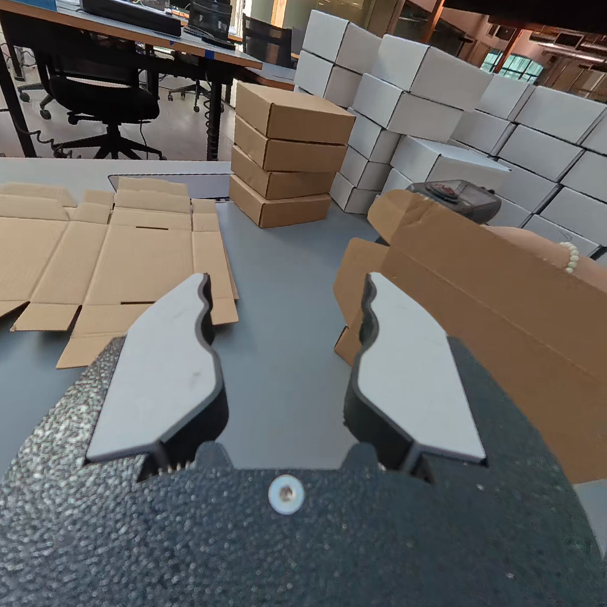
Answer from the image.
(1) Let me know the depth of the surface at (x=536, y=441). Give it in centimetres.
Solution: 6.5
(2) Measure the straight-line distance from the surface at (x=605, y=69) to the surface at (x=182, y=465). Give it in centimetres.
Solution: 812.1
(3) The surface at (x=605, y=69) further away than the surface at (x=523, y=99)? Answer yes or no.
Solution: Yes
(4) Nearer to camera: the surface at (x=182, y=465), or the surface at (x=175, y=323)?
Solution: surface at (x=182, y=465)
